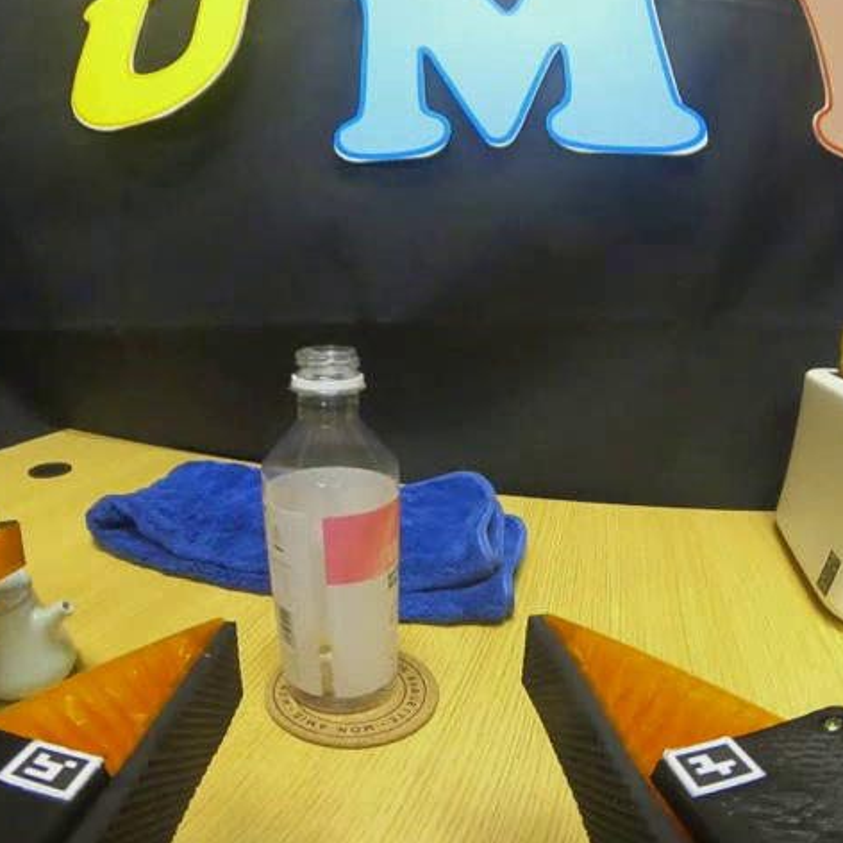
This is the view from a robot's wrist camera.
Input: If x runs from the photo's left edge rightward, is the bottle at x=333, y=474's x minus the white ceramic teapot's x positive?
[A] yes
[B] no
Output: [A]
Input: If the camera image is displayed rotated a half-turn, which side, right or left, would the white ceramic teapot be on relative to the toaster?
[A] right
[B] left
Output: [A]
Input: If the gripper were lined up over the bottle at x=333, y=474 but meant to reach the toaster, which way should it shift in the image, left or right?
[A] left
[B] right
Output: [B]
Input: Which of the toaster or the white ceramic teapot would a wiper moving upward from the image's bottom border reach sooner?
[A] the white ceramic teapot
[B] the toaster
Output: [A]
